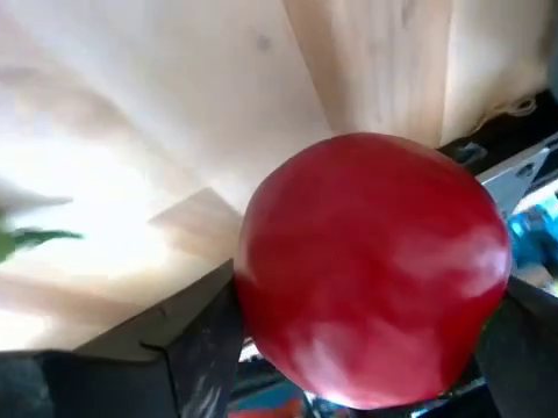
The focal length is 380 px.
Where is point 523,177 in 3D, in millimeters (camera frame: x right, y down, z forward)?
(111, -15, 161)

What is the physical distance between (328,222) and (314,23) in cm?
5.0

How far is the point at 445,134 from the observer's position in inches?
6.10

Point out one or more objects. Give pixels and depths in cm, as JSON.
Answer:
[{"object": "glossy round red tomato", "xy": [373, 269], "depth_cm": 7.2}]

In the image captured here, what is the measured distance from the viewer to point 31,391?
40mm

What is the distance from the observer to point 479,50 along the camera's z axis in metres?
0.12

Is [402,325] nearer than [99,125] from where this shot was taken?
Yes

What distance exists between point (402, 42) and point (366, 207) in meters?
0.06

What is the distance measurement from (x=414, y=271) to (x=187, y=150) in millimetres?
72

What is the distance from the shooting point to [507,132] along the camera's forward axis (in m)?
0.16

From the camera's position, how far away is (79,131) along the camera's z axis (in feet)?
0.31

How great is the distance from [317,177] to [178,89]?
0.135ft

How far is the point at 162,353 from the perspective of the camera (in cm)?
6.3

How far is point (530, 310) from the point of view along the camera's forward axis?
0.230ft

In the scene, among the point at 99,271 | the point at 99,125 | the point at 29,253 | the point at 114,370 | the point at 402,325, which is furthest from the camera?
the point at 99,271

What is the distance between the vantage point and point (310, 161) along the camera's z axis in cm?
8.4

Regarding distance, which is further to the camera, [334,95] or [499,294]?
[334,95]

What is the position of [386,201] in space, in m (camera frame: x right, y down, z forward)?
(0.021, -0.001, 0.072)
